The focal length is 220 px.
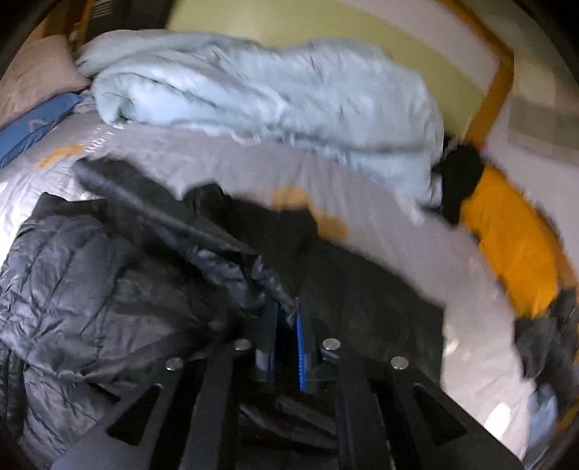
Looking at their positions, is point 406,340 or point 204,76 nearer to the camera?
point 406,340

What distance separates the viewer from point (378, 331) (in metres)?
0.211

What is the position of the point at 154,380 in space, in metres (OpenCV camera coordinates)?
(-0.042, 0.043, 0.050)

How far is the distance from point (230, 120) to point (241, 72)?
0.529ft

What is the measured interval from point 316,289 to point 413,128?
0.479m

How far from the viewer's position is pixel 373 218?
1.308 ft

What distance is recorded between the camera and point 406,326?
217 mm

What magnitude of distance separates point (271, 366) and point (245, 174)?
355 mm

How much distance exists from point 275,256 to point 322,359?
165mm

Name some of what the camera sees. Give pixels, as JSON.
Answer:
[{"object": "jacket", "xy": [91, 282]}, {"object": "yellow cushion", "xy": [514, 246]}]

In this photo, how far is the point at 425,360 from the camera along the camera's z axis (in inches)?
7.39

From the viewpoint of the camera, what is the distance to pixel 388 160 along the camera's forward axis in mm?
492

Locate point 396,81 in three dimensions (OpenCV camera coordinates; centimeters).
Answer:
(26.3, -39.2, 38.5)

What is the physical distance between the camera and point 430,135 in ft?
1.469

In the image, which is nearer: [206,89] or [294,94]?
[206,89]

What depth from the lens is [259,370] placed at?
67 millimetres

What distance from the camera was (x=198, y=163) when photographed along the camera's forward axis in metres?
0.368
